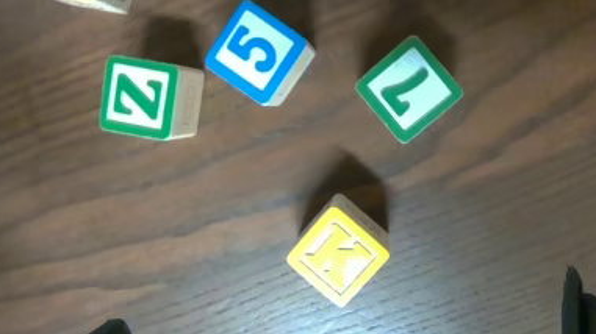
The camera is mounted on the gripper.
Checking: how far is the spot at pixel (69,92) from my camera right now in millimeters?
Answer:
about 240 mm
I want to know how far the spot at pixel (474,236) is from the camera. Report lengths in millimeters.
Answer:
about 220 mm
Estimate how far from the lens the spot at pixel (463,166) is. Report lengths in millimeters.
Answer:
about 218 mm
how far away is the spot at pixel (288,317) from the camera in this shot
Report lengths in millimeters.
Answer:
about 237 mm
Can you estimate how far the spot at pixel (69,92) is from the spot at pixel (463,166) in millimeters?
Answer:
about 182 mm
